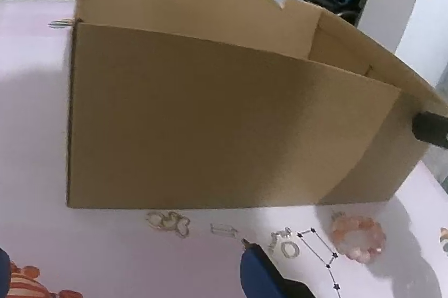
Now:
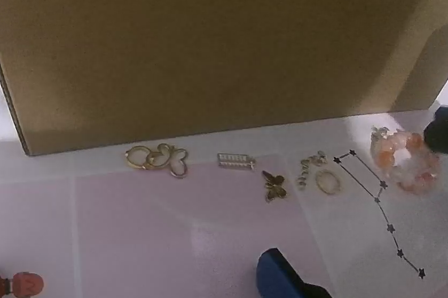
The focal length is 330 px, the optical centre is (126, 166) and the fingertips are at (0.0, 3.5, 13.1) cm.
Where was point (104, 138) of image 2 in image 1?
[132, 203]
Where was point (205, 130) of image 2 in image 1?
[202, 207]
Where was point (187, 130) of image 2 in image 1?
[190, 205]
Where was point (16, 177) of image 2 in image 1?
[61, 222]
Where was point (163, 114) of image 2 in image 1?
[176, 192]
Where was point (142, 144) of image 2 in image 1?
[157, 211]
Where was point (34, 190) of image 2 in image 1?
[76, 233]
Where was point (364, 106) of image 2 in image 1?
[327, 197]
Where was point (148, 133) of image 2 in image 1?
[163, 203]
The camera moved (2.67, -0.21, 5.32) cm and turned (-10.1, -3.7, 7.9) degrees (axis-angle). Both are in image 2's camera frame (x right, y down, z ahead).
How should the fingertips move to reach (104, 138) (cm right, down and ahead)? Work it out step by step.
Match in image 1: (132, 203)
Lens distortion: small
With the camera's turn undone = (132, 203) rotated by (10.1, 3.7, -7.9) degrees = (154, 142)
Disparity in x = 154 - 104 = 50 px
Pixels from centre = 154 - 126 = 28 px
Depth = (focal length * move right - pixels from centre * move ahead) / disparity = (330 * 2.67 - 28 * 5.32) / 50 = (881.1 - 148.96) / 50 = 732.14 / 50 = 14.6 cm
Right of the camera = (x - centre x) * depth / focal length = (104 - 126) * 14.6 / 330 = -1.0 cm
Down from the camera = (y - centre y) * depth / focal length = (138 - 166) * 14.6 / 330 = -1.2 cm
Offset = (right, down, depth) - fingertips = (-1.0, -1.2, 14.6) - (0.0, 3.5, 13.1) = (-1.0, -4.7, 1.5) cm
Between the fingers? no
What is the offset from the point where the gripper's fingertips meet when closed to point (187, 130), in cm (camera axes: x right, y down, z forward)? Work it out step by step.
Match in image 1: (190, 205)
Lens distortion: small
With the camera's turn undone = (190, 205) rotated by (10.1, 3.7, -7.9) degrees = (213, 136)
Disparity in x = 213 - 187 = 26 px
Pixels from centre = 213 - 126 = 87 px
Depth = (focal length * move right - pixels from centre * move ahead) / disparity = (330 * 2.67 - 87 * 5.32) / 26 = (881.1 - 462.84) / 26 = 418.26 / 26 = 16.1 cm
Right of the camera = (x - centre x) * depth / focal length = (187 - 126) * 16.1 / 330 = 3.0 cm
Down from the camera = (y - centre y) * depth / focal length = (130 - 166) * 16.1 / 330 = -1.8 cm
Offset = (right, down, depth) - fingertips = (3.0, -1.8, 16.1) - (0.0, 3.5, 13.1) = (3.0, -5.3, 3.0) cm
Between the fingers? no
